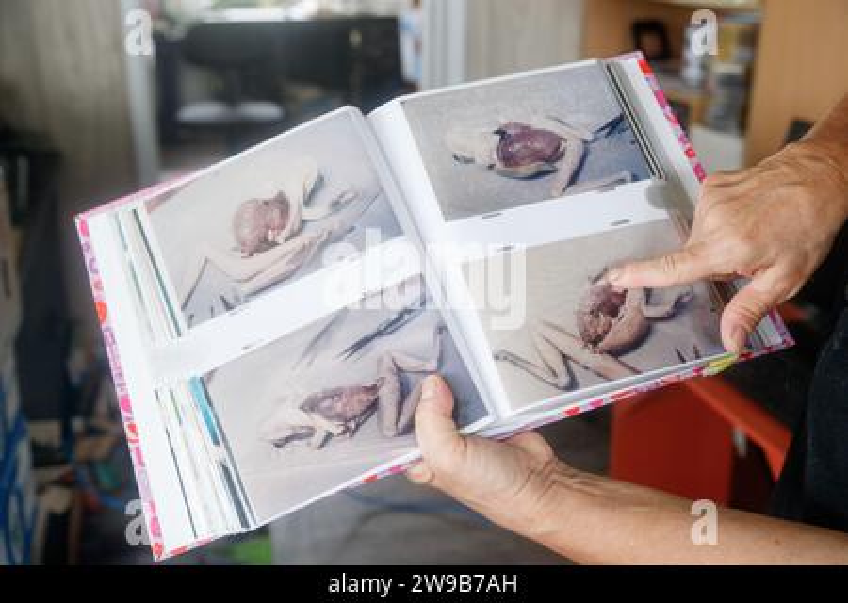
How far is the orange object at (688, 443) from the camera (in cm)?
167.0
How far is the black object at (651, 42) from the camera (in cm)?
212.1
